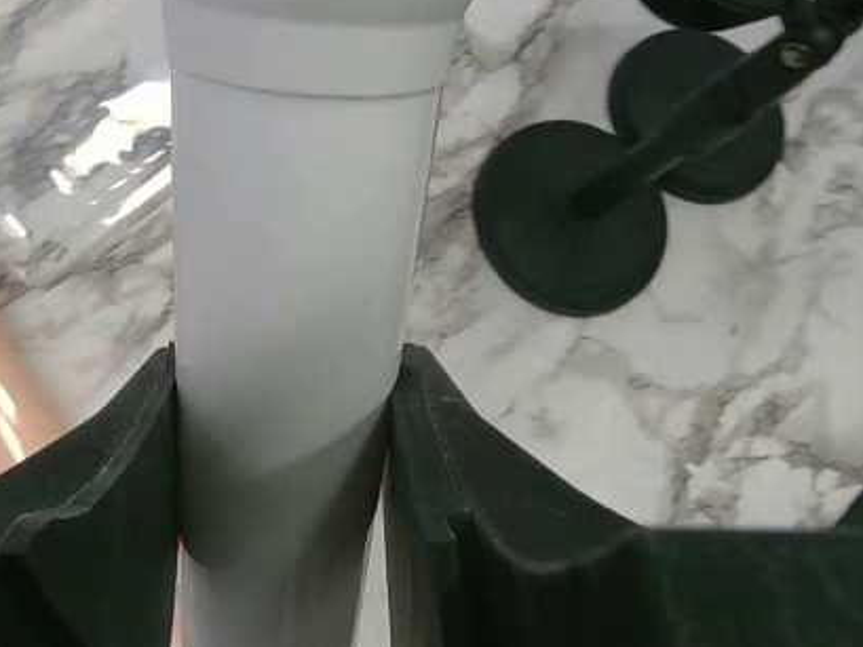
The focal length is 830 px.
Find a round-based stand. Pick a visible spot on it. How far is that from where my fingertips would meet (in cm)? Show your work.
Where the fingertips would meet: pixel (299, 369), depth ~ 14.9 cm
Round-based stand: pixel (579, 266), depth ~ 42.4 cm
Ahead = object depth - fingertip depth = 42.4 - 14.9 = 27.5 cm
Right of the fingertips ~ 13.2 cm
Down from the fingertips ~ -1.8 cm
Straight-line distance = sqrt(ahead**2 + right**2 + down**2) = sqrt(27.5**2 + 13.2**2 + (-1.8)**2) = 30.6 cm
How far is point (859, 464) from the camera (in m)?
0.443
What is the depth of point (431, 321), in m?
0.416
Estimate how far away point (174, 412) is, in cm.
11.6
